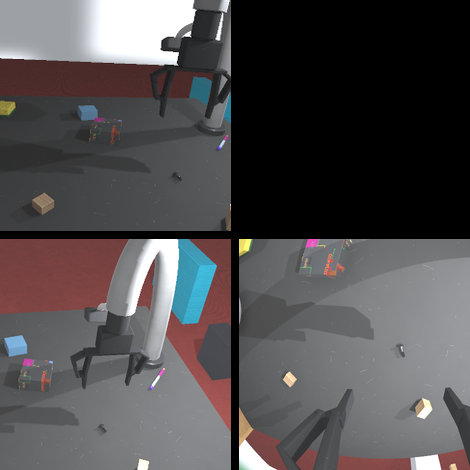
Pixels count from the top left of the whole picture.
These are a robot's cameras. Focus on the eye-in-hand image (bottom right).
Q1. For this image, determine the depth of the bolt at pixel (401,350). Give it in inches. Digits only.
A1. 10.2

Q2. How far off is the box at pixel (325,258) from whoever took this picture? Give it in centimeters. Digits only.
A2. 20.7

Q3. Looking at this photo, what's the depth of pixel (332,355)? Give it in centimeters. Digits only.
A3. 30.8

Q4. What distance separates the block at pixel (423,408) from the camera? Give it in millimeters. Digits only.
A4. 262

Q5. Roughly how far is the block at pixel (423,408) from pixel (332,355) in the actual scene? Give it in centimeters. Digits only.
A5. 22.9

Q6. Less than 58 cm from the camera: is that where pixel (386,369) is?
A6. yes

